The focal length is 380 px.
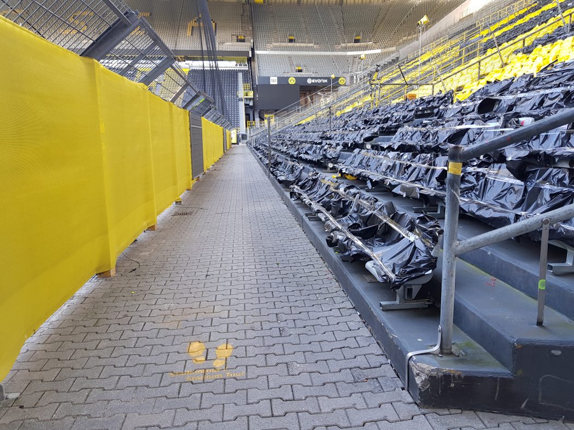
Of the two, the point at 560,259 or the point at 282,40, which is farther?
the point at 282,40

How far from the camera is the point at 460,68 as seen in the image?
13844 mm

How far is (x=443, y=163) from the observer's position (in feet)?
14.6

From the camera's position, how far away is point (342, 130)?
42.8ft

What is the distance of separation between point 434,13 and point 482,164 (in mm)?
49076

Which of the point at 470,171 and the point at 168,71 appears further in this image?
the point at 168,71

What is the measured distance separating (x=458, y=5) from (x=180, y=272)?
155ft

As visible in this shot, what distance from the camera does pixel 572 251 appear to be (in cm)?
222

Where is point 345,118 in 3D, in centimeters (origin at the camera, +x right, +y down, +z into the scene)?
(265, -436, 1711)

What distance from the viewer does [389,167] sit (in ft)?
18.7

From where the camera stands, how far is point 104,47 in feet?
12.5

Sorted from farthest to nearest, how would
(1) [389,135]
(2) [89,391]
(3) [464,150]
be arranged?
(1) [389,135], (2) [89,391], (3) [464,150]

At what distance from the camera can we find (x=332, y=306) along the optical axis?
128 inches

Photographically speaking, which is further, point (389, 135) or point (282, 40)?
point (282, 40)

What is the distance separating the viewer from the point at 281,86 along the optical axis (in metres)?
45.7

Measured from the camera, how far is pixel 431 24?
43656 millimetres

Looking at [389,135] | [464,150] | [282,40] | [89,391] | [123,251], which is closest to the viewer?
[464,150]

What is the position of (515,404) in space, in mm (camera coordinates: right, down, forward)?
(1150, 955, 1904)

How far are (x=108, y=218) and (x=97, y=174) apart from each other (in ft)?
1.55

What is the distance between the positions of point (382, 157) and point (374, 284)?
352 cm

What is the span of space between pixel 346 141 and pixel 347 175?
196 cm

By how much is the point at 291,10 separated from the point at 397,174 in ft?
181

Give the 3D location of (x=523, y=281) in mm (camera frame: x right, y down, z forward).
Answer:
(1471, 413, 2355)
